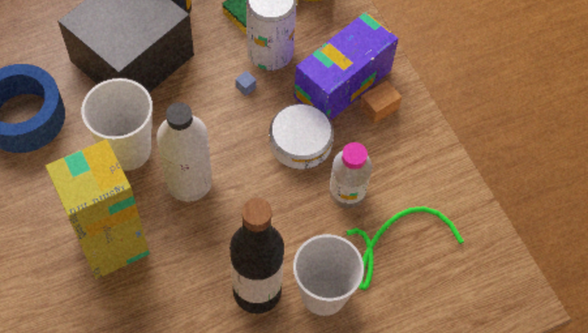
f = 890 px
Compute the depth of the bottle at column 350, row 176 in camera coordinates. I need it in metres. A rough figure will do.
The distance from the camera to the bottle at column 350, row 176 is 1.09 m.
So which is further, the spot at column 413, row 48 or the spot at column 129, row 218?
Checking the spot at column 413, row 48 against the spot at column 129, row 218, the farther from the camera turns out to be the spot at column 413, row 48.
Work out how far the cup at column 327, row 273 is from the camera's viewpoint. I need it in metres. A rough figure will do.
The camera depth at the cup at column 327, row 273 is 1.12 m.
